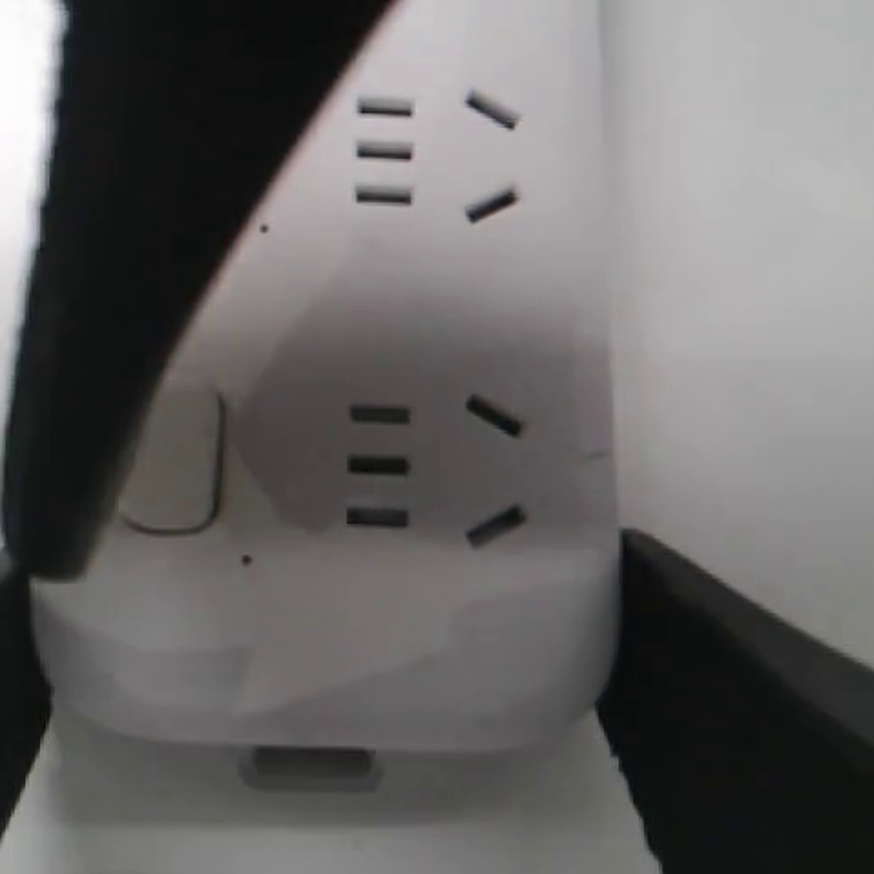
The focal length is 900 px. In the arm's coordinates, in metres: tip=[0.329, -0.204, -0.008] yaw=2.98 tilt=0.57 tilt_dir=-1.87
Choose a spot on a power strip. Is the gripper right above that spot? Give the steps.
Power strip: pixel (464, 365)
Going straight down, the gripper lands at: (326, 636)
Offset right in the picture ≈ 0.015 m
Offset up in the picture ≈ 0.033 m
Picture right, in the arm's axes = (cos(yaw), sin(yaw)) = (cos(2.98), sin(2.98)) = (-0.987, 0.161)
Picture up, in the arm's axes = (-sin(yaw), cos(yaw)) = (-0.161, -0.987)
Move = offset right × picture right + offset up × picture up = 0.015 × (-0.987, 0.161) + 0.033 × (-0.161, -0.987) = (-0.020, -0.030) m
Goal = tip + move = (0.329, -0.204) + (-0.020, -0.030) = (0.309, -0.234) m
Distance to move = √((-0.020)² + (-0.030)²) = 0.036 m
Lined up (within 0.02 m)? 0.036 ≥ 0.02, so no
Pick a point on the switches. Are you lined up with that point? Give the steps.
Switches: pixel (174, 464)
Going straight down, the gripper lands at: (326, 636)
Offset right in the picture ≈ -0.019 m
Offset up in the picture ≈ 0.020 m
Picture right, in the arm's axes = (cos(yaw), sin(yaw)) = (cos(2.98), sin(2.98)) = (-0.987, 0.161)
Picture up, in the arm's axes = (-sin(yaw), cos(yaw)) = (-0.161, -0.987)
Move = offset right × picture right + offset up × picture up = -0.019 × (-0.987, 0.161) + 0.020 × (-0.161, -0.987) = (0.016, -0.023) m
Goal = tip + move = (0.329, -0.204) + (0.016, -0.023) = (0.345, -0.227) m
Distance to move = √(0.016² + (-0.023)²) = 0.028 m
Lined up (within 0.02 m)? 0.028 ≥ 0.02, so no
